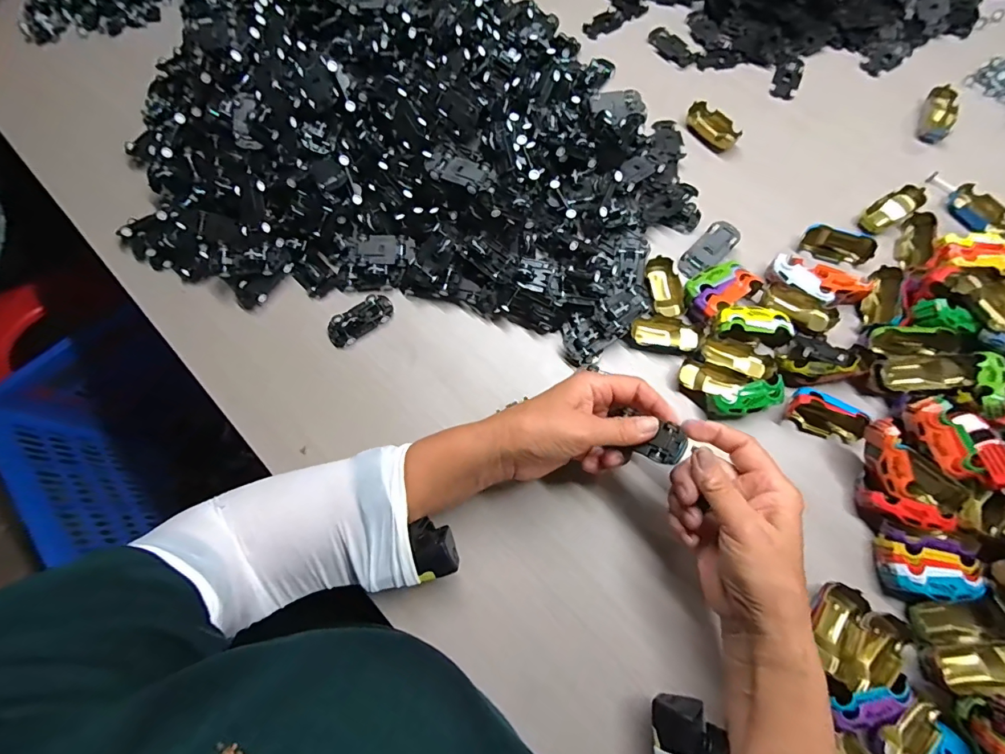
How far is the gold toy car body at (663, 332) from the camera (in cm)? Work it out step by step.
Endpoints: (629, 329), (699, 340)
True span ≈ 6.7 cm
Apparent span = √((699 − 629)² + (340 − 329)²) = 71 px
Focal length ≈ 450 px
Depth = focal length × true span ÷ apparent span = 450 × 6.7 ÷ 71 = 42.5 cm
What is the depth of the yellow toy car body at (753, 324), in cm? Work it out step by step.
Endpoints: (715, 316), (795, 334)
True span ≈ 7.6 cm
Apparent span = √((795 − 715)² + (334 − 316)²) = 82 px
Depth = focal length × true span ÷ apparent span = 450 × 7.6 ÷ 82 = 41.7 cm
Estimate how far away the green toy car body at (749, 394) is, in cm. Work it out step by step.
Endpoints: (706, 411), (784, 388)
True span ≈ 7.1 cm
Apparent span = √((784 − 706)² + (411 − 388)²) = 81 px
Depth = focal length × true span ÷ apparent span = 450 × 7.1 ÷ 81 = 39.4 cm
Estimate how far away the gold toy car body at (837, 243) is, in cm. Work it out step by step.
Endpoints: (801, 237), (874, 256)
True span ≈ 7.5 cm
Apparent span = √((874 − 801)² + (256 − 237)²) = 75 px
Depth = focal length × true span ÷ apparent span = 450 × 7.5 ÷ 75 = 45.0 cm
